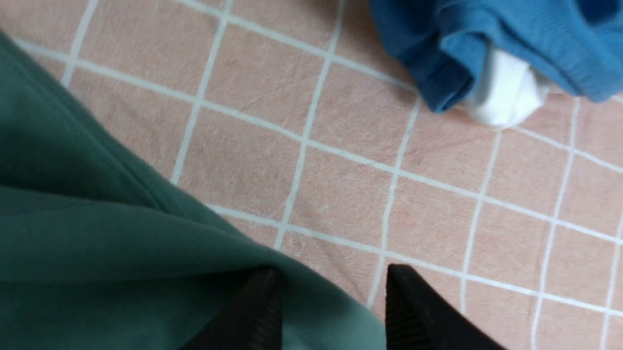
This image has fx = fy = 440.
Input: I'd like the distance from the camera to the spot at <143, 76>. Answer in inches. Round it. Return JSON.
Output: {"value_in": 7}
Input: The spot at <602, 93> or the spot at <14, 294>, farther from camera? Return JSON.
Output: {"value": "spot at <602, 93>"}
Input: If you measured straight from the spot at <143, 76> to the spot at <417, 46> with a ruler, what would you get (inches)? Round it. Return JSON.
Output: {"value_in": 4}
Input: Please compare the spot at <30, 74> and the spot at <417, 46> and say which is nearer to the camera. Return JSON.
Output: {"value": "spot at <30, 74>"}
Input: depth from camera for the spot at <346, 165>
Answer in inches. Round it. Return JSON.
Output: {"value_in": 8}
